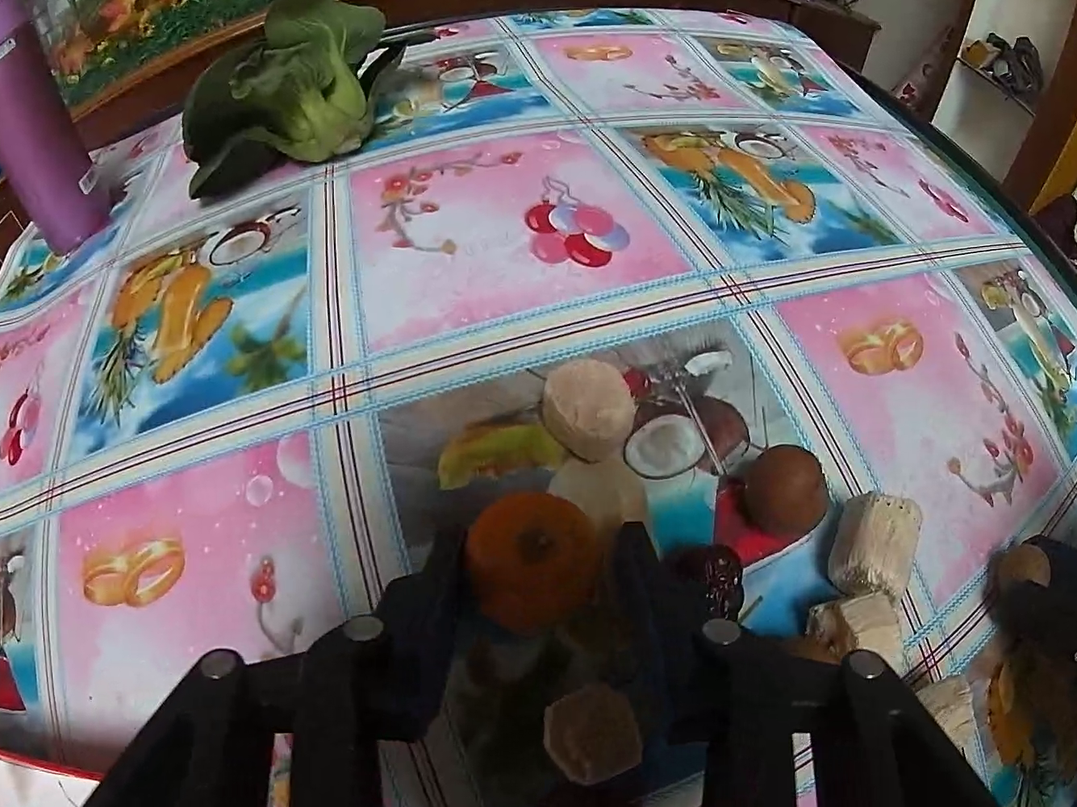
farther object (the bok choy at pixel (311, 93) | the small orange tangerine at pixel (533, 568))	The bok choy.
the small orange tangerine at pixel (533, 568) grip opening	3.0 cm.
